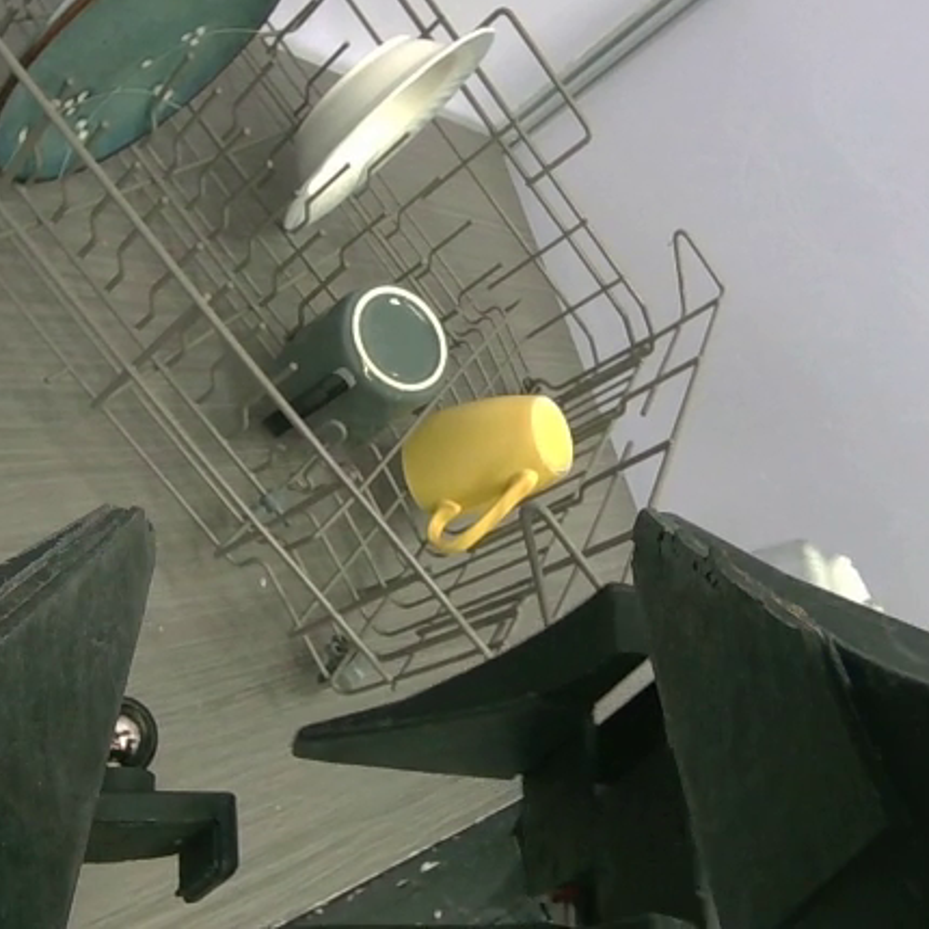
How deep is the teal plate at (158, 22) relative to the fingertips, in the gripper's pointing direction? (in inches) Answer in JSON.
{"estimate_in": 15.9}
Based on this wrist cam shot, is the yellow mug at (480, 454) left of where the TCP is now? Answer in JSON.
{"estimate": false}
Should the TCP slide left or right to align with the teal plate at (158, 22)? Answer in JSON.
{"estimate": "left"}
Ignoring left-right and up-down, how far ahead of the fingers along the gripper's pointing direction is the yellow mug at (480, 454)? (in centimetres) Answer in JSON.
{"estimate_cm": 26.6}
